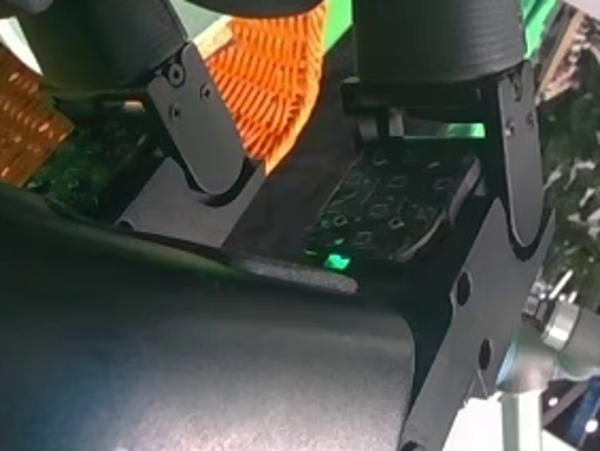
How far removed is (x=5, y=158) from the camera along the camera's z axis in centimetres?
34.5

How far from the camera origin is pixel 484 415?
1912mm

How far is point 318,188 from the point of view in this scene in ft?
3.468

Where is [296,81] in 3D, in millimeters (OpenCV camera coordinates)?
(-1, -92, 530)

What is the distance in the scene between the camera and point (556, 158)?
4276mm

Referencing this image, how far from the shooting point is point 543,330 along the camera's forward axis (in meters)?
1.225

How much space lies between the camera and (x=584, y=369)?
1.221m

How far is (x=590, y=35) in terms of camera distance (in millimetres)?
3124

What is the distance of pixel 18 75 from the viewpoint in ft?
1.232

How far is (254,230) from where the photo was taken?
1062 mm
